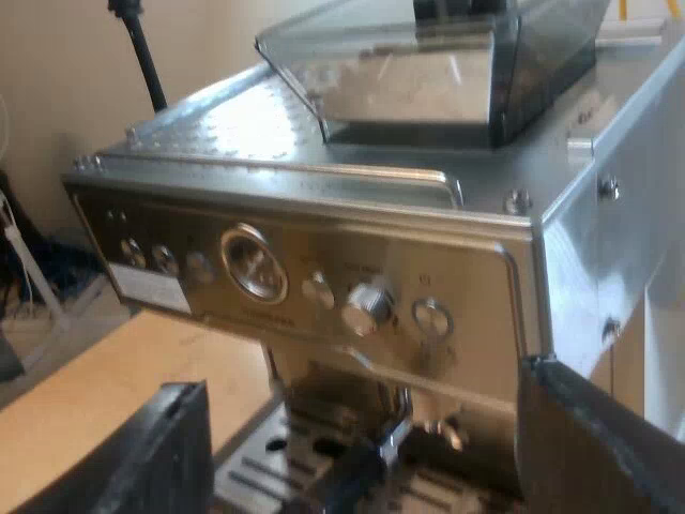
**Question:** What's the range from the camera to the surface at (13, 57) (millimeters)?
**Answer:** 2252mm

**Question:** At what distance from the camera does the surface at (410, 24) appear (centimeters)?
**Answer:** 29.0cm

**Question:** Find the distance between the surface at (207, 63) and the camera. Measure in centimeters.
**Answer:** 175.5cm

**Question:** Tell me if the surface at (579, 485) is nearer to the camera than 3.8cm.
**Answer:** no

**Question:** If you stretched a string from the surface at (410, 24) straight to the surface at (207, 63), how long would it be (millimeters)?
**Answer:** 1584mm

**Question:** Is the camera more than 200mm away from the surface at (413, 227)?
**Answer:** yes

